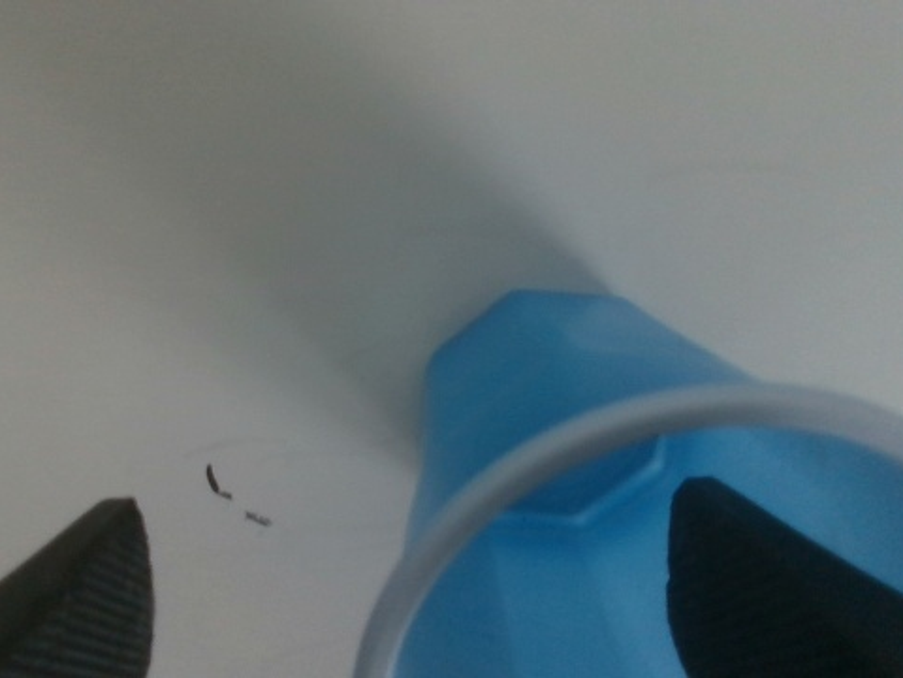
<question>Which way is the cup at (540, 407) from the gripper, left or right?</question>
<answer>right</answer>
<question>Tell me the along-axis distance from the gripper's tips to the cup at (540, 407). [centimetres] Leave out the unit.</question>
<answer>4.4</answer>
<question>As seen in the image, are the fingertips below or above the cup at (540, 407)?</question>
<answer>below</answer>
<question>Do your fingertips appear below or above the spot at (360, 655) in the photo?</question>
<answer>above</answer>
